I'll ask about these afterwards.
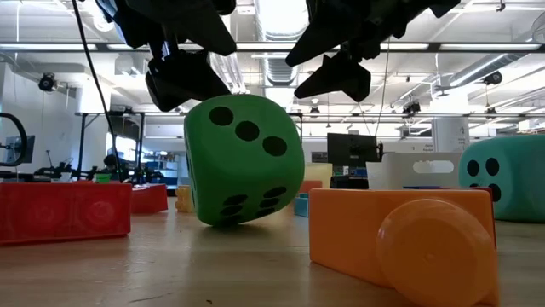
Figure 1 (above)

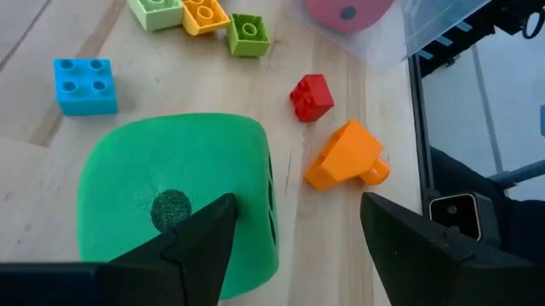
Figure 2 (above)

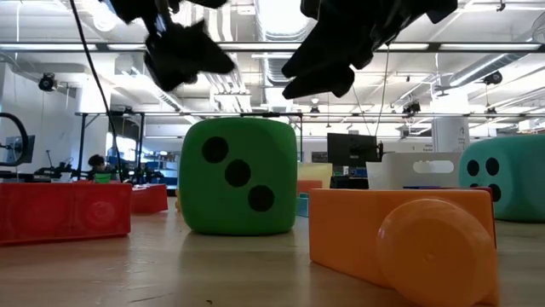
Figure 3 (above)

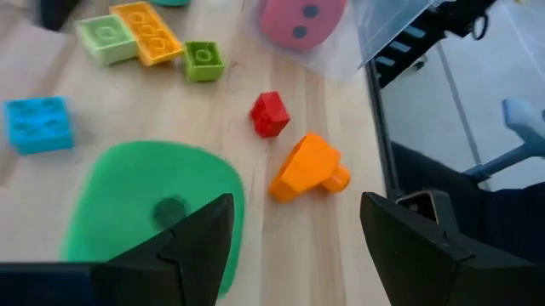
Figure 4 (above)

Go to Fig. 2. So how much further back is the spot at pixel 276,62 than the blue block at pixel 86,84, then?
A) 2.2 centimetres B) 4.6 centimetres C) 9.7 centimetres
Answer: C
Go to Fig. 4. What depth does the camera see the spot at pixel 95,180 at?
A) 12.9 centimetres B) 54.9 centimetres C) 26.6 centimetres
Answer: A
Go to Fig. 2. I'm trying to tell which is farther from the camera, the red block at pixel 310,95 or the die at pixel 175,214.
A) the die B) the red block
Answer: B
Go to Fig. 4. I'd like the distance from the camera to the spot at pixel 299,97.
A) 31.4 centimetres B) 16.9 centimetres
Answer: A
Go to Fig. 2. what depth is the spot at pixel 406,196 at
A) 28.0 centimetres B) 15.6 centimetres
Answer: A
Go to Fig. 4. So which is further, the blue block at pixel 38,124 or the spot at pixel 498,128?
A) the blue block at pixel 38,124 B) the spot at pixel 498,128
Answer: B
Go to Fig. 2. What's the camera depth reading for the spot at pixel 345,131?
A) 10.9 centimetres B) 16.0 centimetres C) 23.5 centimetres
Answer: C
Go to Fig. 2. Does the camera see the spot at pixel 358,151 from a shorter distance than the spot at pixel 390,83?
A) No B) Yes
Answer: B
